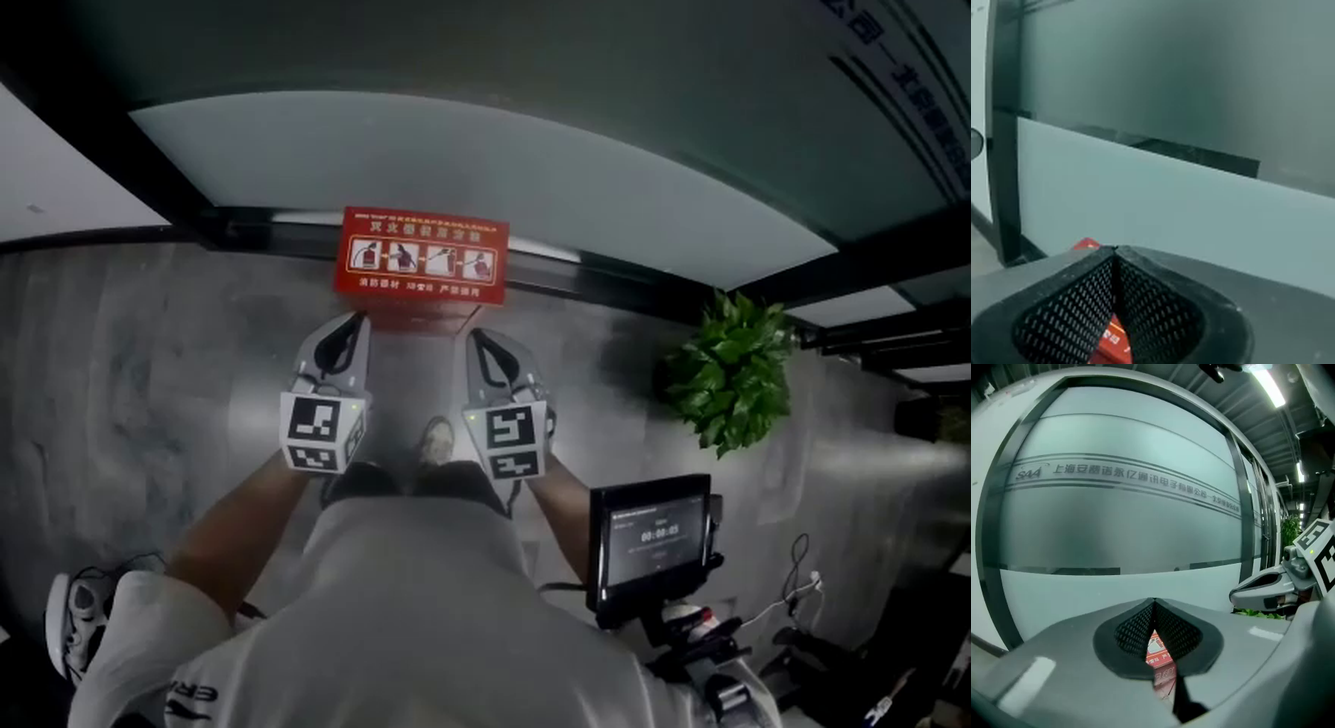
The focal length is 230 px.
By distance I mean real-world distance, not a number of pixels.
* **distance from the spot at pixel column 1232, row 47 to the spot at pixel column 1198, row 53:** 78mm
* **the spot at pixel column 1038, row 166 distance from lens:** 882mm
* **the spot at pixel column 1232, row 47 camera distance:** 443mm
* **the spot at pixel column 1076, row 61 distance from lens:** 650mm
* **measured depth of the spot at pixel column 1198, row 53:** 480mm
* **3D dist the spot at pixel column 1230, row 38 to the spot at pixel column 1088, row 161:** 535mm
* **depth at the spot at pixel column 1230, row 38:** 438mm
